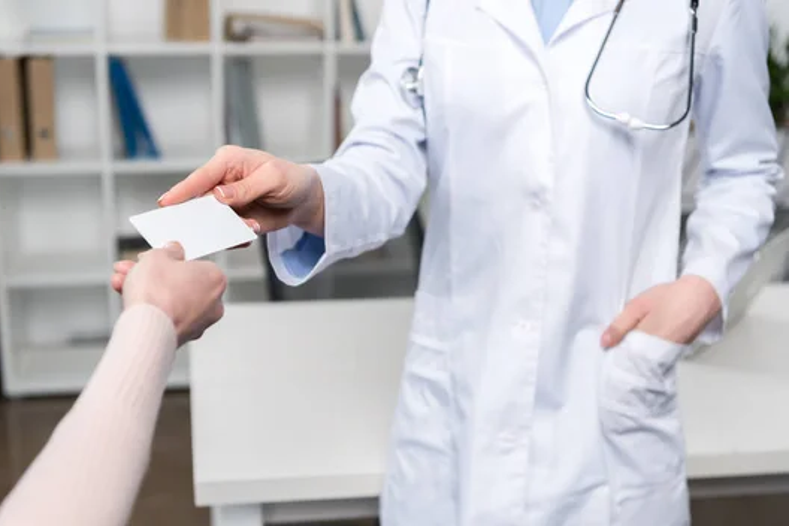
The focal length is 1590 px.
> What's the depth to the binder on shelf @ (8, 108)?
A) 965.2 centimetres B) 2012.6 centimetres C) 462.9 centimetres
C) 462.9 centimetres
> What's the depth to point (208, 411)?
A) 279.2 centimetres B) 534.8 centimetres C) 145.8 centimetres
A) 279.2 centimetres
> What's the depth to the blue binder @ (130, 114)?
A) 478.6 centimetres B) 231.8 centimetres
A) 478.6 centimetres
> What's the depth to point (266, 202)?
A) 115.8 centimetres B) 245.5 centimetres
B) 245.5 centimetres
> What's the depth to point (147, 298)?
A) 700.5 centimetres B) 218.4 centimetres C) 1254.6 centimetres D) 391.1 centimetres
B) 218.4 centimetres
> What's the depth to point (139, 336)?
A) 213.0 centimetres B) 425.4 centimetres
A) 213.0 centimetres
